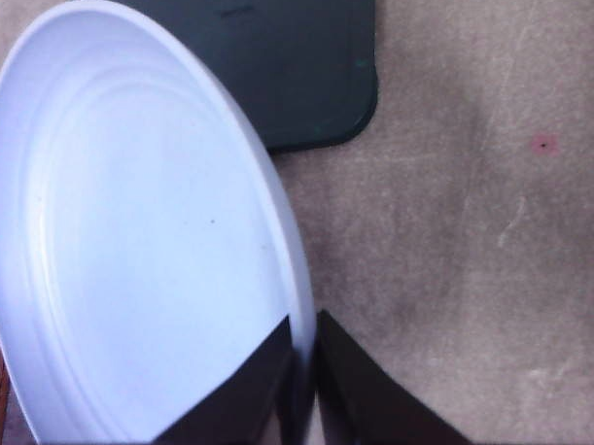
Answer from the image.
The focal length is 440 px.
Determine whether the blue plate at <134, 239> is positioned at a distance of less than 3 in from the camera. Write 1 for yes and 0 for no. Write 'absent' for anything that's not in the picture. 0
